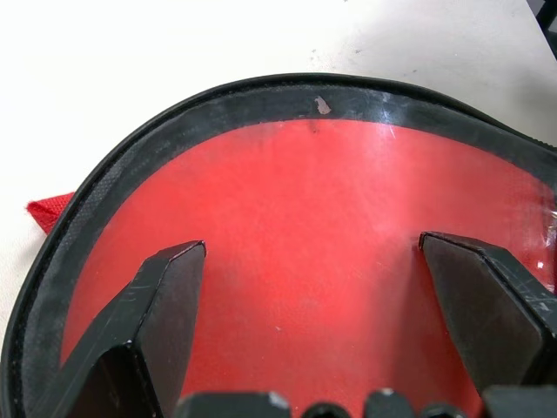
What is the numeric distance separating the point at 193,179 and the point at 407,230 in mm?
74

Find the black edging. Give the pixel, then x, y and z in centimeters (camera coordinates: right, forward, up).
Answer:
[261,97], at (-0.7, 13.7, 4.5)

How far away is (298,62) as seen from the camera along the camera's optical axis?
0.579 ft

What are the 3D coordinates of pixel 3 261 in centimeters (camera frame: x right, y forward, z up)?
(-10.3, 12.7, -1.9)

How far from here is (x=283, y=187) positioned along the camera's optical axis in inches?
4.67

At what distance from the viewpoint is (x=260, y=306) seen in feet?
0.337

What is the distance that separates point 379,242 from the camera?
109 mm

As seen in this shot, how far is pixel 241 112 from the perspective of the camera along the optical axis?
0.133 m

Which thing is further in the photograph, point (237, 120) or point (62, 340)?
point (237, 120)

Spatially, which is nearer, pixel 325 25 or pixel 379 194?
pixel 379 194

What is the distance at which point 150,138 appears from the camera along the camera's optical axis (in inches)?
4.89

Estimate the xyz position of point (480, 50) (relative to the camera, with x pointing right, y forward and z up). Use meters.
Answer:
(0.104, 0.175, 0.083)

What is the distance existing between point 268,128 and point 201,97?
0.030 meters

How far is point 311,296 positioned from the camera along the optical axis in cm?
10.2

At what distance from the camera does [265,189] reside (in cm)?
11.8

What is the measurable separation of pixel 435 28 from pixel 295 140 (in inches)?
4.82

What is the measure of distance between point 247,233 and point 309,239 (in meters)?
0.020
